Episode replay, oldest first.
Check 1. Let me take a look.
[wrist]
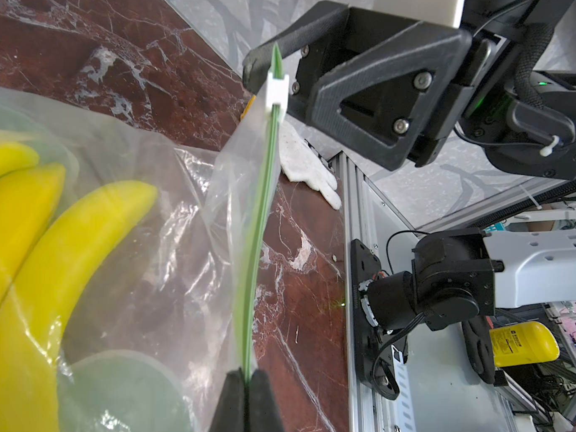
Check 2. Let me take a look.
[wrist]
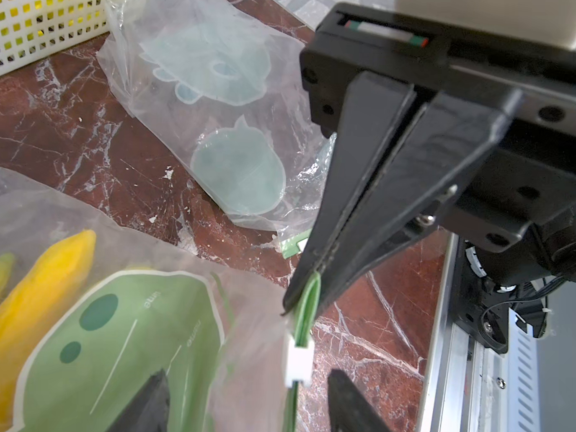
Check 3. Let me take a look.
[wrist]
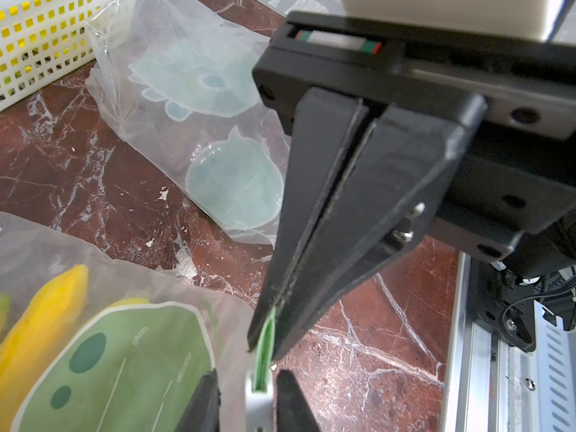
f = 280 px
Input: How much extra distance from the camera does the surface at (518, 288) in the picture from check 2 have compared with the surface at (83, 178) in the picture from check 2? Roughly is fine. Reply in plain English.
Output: Measured from the camera, the surface at (518, 288) in the picture from check 2 sits behind the surface at (83, 178) in the picture from check 2 by 178 mm.
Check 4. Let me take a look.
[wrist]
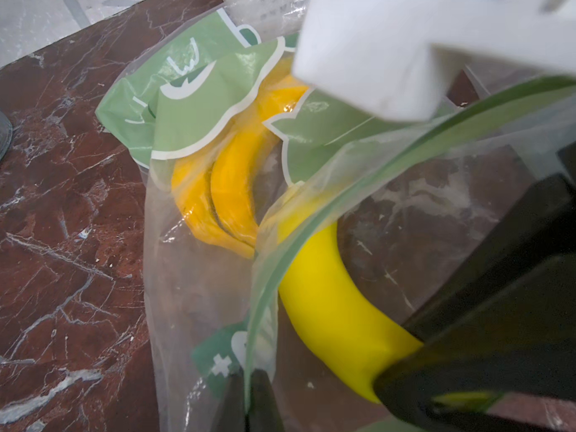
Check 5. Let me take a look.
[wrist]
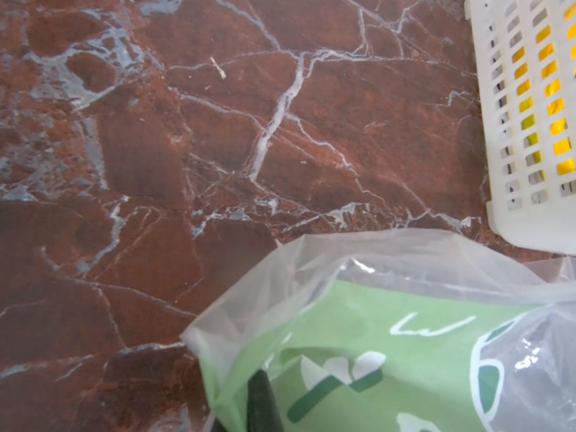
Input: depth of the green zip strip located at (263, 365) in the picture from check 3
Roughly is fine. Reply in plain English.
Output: In camera coordinates, the green zip strip located at (263, 365) in the picture from check 3 has a depth of 83 mm.
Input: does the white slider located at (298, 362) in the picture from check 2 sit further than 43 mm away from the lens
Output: Yes.
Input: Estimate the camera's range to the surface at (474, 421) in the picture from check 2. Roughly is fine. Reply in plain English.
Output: The surface at (474, 421) in the picture from check 2 sits 289 mm from the camera.
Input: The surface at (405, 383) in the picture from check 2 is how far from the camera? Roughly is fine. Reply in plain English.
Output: Judging by eye, the surface at (405, 383) in the picture from check 2 is 276 mm from the camera.
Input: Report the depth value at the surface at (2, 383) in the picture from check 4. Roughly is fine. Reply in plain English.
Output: The image puts the surface at (2, 383) in the picture from check 4 at a depth of 176 mm.
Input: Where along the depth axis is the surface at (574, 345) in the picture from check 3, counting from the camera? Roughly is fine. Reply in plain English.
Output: The surface at (574, 345) in the picture from check 3 lies at roughly 354 mm from the camera.
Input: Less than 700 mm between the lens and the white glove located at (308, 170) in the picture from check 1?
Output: Yes.
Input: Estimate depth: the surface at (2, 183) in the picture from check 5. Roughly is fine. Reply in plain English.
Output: The scene depth at the surface at (2, 183) in the picture from check 5 is 94 mm.
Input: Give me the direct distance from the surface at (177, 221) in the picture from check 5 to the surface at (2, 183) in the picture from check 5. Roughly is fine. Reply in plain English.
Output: Measured in 3D, the distance from the surface at (177, 221) in the picture from check 5 to the surface at (2, 183) in the picture from check 5 is 67 mm.
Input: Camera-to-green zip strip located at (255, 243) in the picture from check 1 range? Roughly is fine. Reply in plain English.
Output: The estimated depth of the green zip strip located at (255, 243) in the picture from check 1 from the camera is 102 mm.
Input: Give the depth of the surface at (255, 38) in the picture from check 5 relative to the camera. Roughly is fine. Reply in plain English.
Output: The distance between the camera and the surface at (255, 38) in the picture from check 5 comes out to 158 mm.
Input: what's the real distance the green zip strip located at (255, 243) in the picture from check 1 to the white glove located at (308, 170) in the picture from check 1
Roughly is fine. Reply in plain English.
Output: The green zip strip located at (255, 243) in the picture from check 1 and the white glove located at (308, 170) in the picture from check 1 are 349 mm apart.
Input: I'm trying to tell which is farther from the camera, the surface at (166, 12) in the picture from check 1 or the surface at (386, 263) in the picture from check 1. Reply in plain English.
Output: Comparing how far the surface at (166, 12) in the picture from check 1 and the surface at (386, 263) in the picture from check 1 are from the camera, the farther is the surface at (386, 263) in the picture from check 1.
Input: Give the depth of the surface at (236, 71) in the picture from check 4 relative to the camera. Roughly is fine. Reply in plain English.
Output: The image puts the surface at (236, 71) in the picture from check 4 at a depth of 196 mm.
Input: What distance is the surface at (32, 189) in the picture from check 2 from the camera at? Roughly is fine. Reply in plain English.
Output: The scene depth at the surface at (32, 189) in the picture from check 2 is 203 mm.
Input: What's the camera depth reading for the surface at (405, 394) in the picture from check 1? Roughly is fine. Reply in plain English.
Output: The camera is separated from the surface at (405, 394) in the picture from check 1 by 392 mm.
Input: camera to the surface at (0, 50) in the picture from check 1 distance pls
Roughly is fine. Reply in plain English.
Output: The surface at (0, 50) in the picture from check 1 lies at roughly 186 mm from the camera.
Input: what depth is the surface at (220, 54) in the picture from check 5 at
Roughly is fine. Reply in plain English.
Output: The surface at (220, 54) in the picture from check 5 sits 147 mm from the camera.
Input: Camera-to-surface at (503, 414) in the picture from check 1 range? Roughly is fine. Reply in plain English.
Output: Judging by eye, the surface at (503, 414) in the picture from check 1 is 641 mm from the camera.
